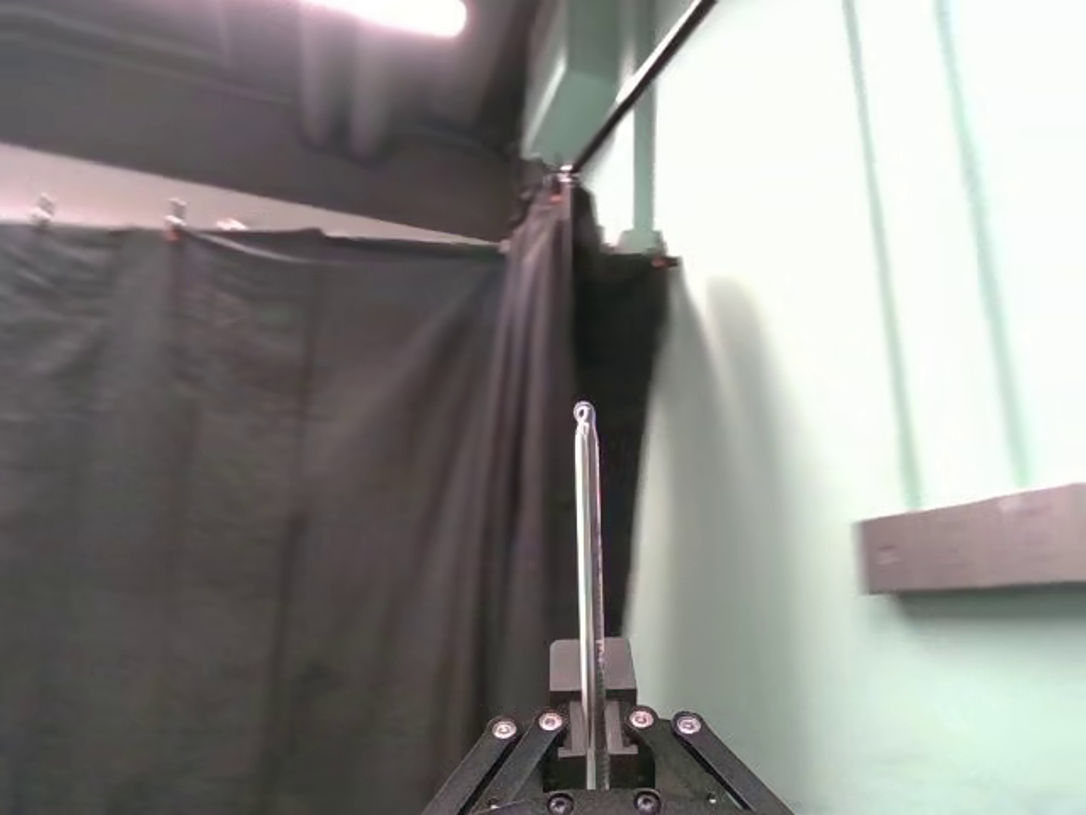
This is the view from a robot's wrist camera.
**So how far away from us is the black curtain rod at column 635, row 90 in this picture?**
~171.6 cm

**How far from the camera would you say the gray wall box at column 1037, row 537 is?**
~60.0 cm

